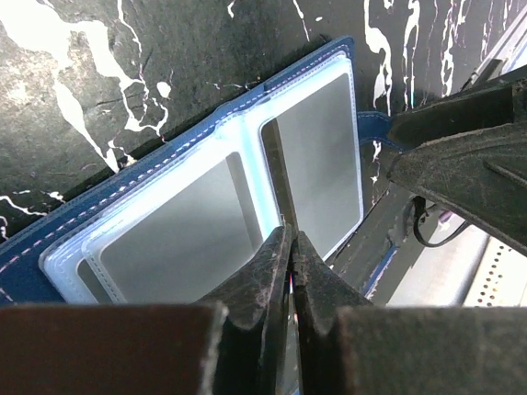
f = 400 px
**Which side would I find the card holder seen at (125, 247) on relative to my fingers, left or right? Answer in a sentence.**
Compared with the jaws, the card holder is off to the left.

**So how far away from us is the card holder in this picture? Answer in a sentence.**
Measured from the camera, the card holder is 10.7 cm away.

